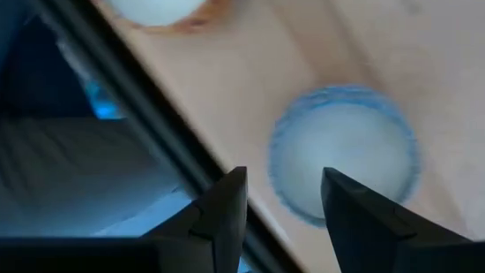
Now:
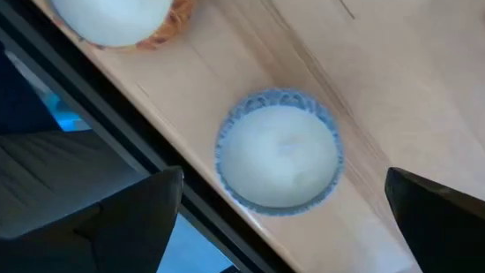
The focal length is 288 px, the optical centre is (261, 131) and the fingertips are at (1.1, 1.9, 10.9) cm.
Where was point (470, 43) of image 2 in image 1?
out of view
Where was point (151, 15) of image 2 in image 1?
out of view
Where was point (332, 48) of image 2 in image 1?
[387, 42]
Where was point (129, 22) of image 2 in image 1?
[165, 1]
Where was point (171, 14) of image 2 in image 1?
out of view
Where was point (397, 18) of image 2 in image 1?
[467, 14]
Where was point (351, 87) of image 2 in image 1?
[405, 89]
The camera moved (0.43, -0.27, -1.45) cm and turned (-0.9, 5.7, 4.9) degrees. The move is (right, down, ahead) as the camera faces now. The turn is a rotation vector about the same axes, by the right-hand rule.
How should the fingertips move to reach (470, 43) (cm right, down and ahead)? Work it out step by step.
Same point in image 1: out of view, so can't triangulate
Estimated depth ≈ 14.5 cm
Right of the camera ≈ 10.7 cm
Down from the camera ≈ -4.5 cm
Offset = (right, down, depth) − fingertips = (10.7, -4.5, 14.5) − (1.1, 1.9, 10.9) = (9.6, -6.4, 3.6) cm
Between the fingers? no
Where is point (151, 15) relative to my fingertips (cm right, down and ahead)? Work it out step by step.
Same point in image 1: out of view, so can't triangulate
Estimated depth ≈ 11.5 cm
Right of the camera = (x − centre x) × depth ÷ focal length = (151 − 261) × 11.5 ÷ 288 = -4.4 cm
Down from the camera = (y − centre y) × depth ÷ focal length = (15 − 131) × 11.5 ÷ 288 = -4.6 cm
Offset = (right, down, depth) − fingertips = (-4.4, -4.6, 11.5) − (1.1, 1.9, 10.9) = (-5.5, -6.5, 0.6) cm
Between the fingers? no
